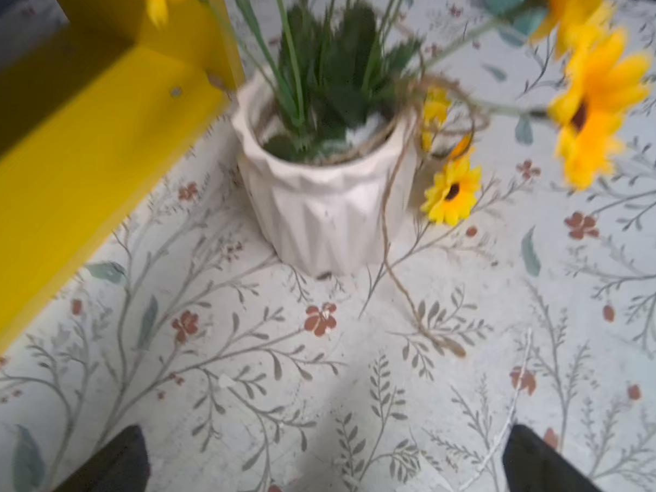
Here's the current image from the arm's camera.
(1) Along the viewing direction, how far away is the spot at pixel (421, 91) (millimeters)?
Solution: 160 mm
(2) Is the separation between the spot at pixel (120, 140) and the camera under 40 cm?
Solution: yep
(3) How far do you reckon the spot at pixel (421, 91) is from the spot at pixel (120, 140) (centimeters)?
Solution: 21 cm
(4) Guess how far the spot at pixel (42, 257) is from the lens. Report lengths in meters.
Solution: 0.22 m
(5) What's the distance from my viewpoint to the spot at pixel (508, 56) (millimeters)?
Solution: 295 mm
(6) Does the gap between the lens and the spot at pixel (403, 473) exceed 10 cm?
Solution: yep
